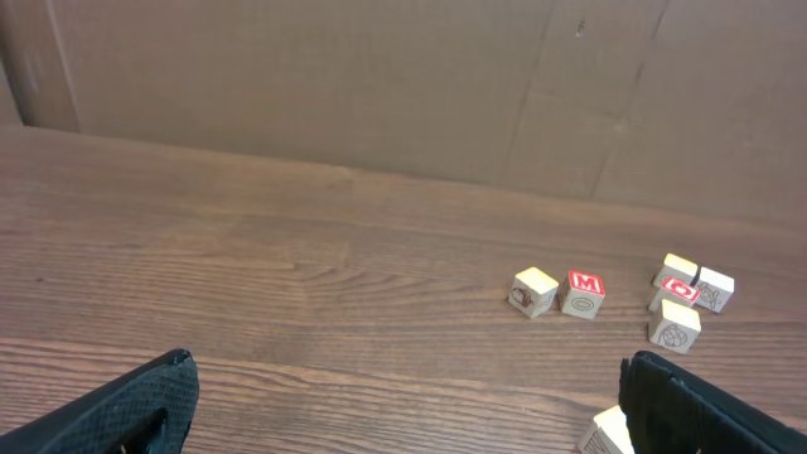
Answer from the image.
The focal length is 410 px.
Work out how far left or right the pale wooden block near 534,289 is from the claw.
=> right 11.4 centimetres
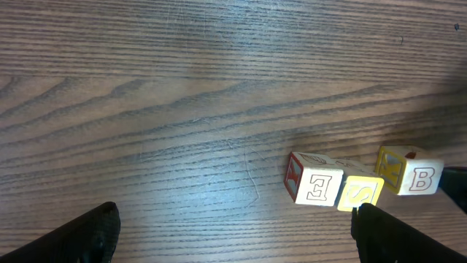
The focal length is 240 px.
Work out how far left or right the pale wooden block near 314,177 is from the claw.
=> right 5.7 centimetres
